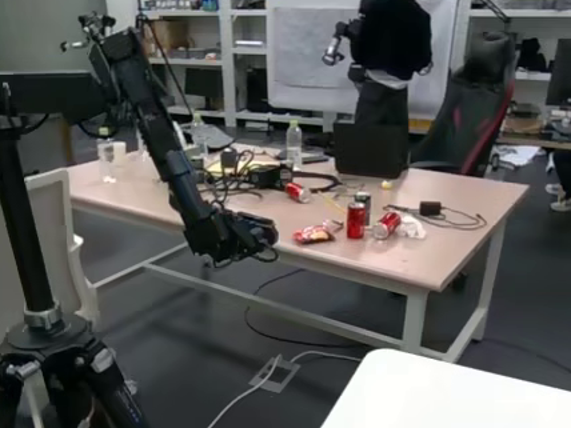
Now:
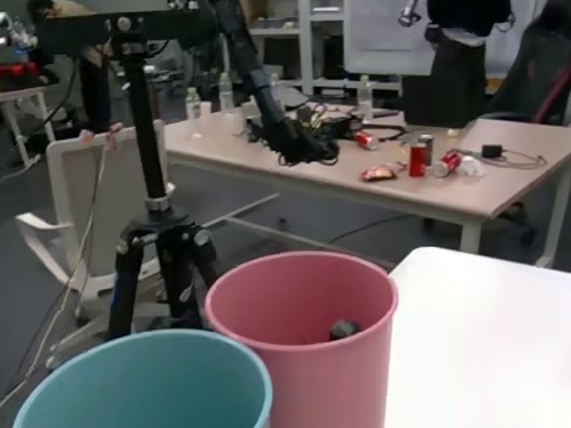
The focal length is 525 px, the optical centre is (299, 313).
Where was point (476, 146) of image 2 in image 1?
[413, 201]
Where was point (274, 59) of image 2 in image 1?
[195, 89]
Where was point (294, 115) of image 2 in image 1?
[218, 161]
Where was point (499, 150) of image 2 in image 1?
[438, 207]
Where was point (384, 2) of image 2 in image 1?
[307, 39]
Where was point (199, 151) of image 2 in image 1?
[112, 200]
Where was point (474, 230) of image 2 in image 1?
[419, 301]
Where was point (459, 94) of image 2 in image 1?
[392, 145]
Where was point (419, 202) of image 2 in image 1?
[360, 270]
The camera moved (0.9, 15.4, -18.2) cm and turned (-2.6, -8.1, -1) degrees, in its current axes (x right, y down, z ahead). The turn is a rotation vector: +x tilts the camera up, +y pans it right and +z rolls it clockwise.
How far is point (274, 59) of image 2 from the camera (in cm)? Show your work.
Match in image 1: (195, 89)
Lens distortion: small
With the camera's turn undone = (195, 89) rotated by (2.6, 8.1, 1) degrees = (273, 63)
Disparity in y = 63 - 59 = 4 px, too small to triangulate
Depth ≈ 701.6 cm
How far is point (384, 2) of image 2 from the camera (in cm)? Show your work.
Match in image 1: (307, 39)
Lens distortion: small
With the camera's turn undone = (307, 39) rotated by (2.6, 8.1, 1) degrees = (388, 5)
Disparity in x = 388 - 384 = 4 px, too small to triangulate
Depth ≈ 558.4 cm
